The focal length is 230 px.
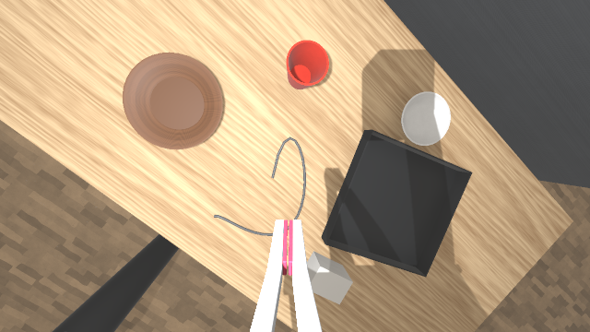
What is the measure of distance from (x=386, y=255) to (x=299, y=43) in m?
0.441

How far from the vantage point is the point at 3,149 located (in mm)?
908

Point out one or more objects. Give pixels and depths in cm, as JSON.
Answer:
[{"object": "cup", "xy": [306, 64], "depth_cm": 41.0}, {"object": "tray", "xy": [395, 204], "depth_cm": 47.7}, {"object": "bowl", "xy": [426, 118], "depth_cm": 46.2}, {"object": "block", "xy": [328, 278], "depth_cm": 41.8}, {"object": "plate", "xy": [172, 100], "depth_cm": 39.8}]

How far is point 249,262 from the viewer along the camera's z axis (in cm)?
45.5

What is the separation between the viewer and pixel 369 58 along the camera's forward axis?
43.7 centimetres

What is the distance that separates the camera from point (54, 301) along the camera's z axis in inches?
39.43

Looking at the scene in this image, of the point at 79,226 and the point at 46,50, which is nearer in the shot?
the point at 46,50

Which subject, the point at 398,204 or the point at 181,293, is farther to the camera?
the point at 181,293

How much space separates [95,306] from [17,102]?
404mm

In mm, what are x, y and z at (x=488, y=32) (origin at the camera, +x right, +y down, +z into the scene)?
(377, -260, 450)

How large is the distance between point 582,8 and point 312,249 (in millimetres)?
563

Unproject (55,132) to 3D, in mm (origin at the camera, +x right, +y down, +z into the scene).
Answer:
(-399, -56, 385)

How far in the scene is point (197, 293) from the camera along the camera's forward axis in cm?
107.9

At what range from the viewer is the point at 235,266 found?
1.486ft

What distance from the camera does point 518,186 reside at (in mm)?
514

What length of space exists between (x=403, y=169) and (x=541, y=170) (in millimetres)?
494

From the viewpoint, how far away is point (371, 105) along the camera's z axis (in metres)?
0.449

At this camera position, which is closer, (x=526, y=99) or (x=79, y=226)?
(x=526, y=99)
